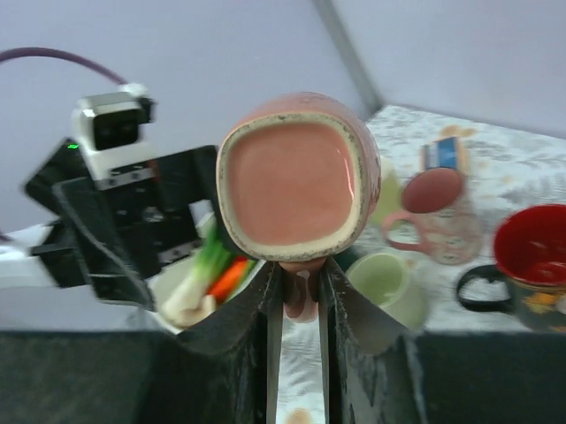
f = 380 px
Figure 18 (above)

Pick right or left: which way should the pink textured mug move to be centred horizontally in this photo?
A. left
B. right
A
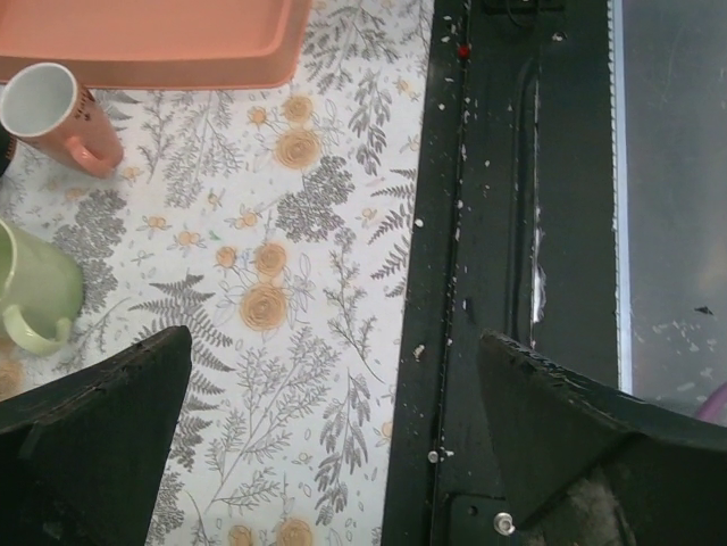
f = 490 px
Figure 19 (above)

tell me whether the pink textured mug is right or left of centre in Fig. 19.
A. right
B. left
B
